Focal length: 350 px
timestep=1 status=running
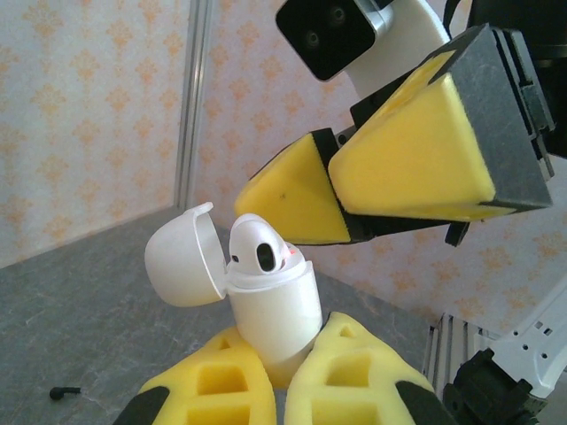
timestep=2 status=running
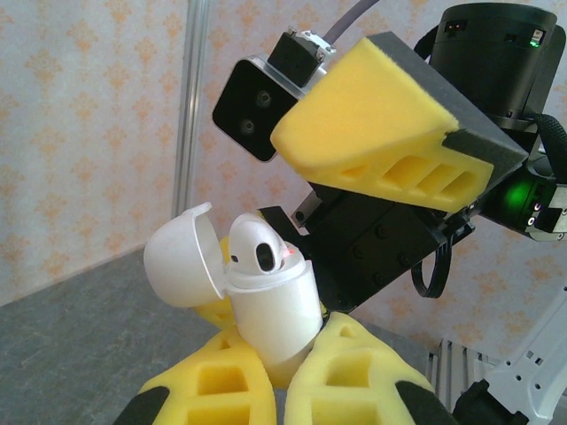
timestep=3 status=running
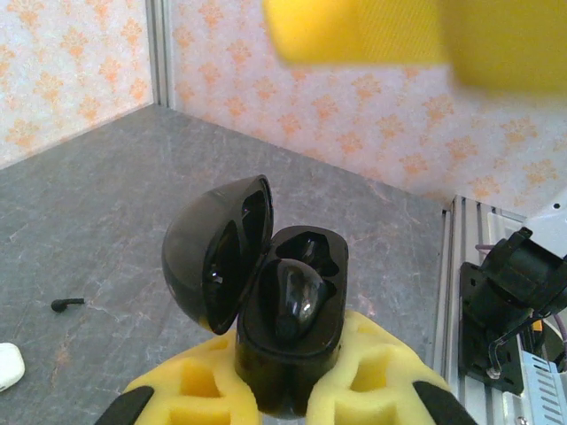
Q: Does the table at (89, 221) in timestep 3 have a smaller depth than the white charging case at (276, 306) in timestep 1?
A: No
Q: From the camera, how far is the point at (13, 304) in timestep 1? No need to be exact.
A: 21 inches
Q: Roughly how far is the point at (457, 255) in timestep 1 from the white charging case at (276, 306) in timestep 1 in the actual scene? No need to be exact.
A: 29 inches
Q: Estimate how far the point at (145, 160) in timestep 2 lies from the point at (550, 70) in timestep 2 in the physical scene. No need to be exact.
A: 31 inches
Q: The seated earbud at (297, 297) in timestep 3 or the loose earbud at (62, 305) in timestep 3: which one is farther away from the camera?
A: The loose earbud
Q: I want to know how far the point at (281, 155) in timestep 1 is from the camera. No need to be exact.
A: 7 inches
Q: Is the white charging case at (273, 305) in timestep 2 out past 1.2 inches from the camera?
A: Yes
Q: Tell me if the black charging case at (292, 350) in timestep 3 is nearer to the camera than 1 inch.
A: No
